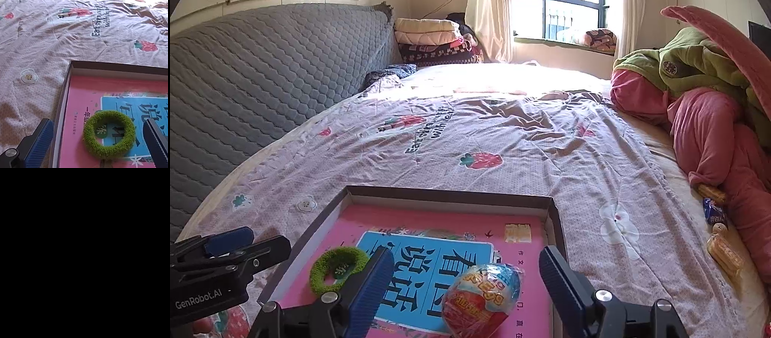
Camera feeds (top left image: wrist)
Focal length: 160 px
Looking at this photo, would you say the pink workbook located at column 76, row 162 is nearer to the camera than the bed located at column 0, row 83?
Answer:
Yes.
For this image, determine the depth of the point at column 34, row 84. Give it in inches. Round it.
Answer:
11 in.
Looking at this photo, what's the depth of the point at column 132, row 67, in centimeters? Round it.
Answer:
30 cm or so.
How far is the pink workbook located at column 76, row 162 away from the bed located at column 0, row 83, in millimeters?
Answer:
Close to 193 mm.
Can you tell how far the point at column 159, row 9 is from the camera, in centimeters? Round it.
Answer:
Approximately 65 cm.
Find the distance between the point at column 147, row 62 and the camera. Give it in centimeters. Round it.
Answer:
Roughly 36 cm.
